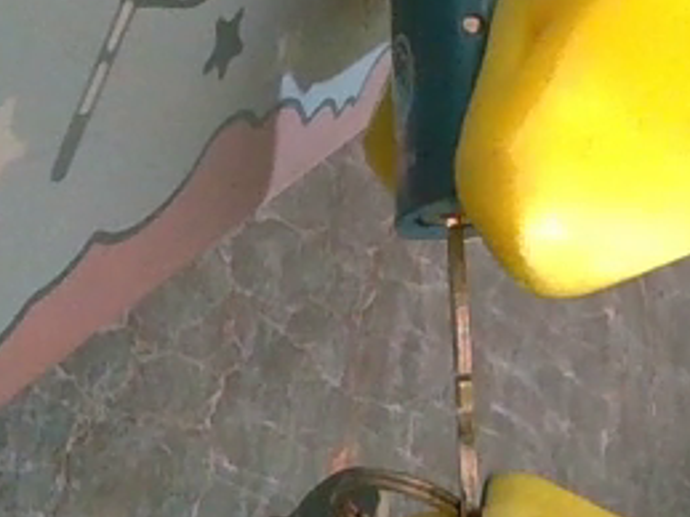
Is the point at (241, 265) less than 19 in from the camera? yes
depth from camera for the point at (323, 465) 8.8 in
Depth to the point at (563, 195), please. 3.2 in
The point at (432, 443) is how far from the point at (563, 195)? 6.8 in
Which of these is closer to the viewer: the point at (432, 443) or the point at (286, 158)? the point at (286, 158)
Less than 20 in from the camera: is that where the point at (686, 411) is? yes
